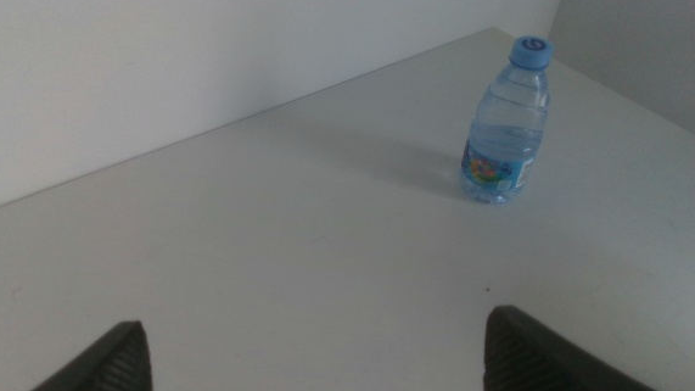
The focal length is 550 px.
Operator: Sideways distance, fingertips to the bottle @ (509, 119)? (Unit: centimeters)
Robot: About 17.7 centimeters to the right.
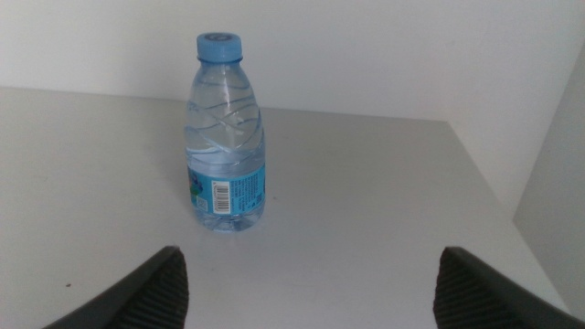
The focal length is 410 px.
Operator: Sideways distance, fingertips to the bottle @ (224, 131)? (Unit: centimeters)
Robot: About 5.9 centimeters to the left.
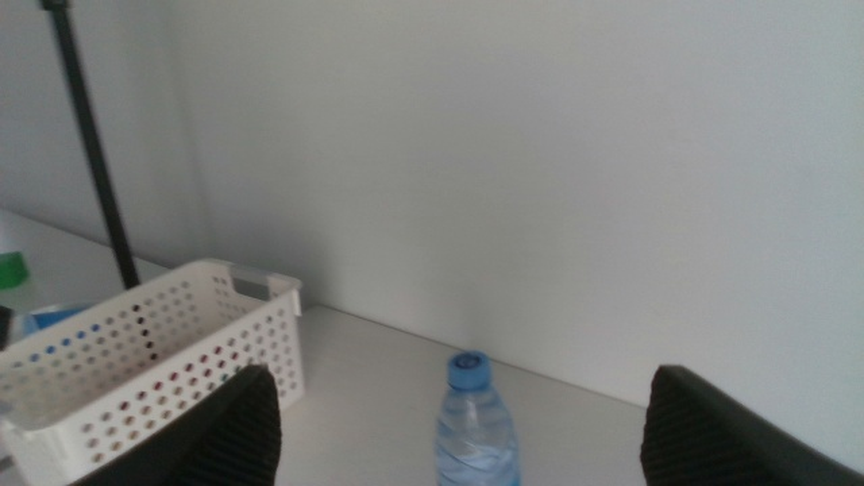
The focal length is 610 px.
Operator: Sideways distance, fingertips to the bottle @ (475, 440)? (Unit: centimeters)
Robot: About 2.5 centimeters to the right.
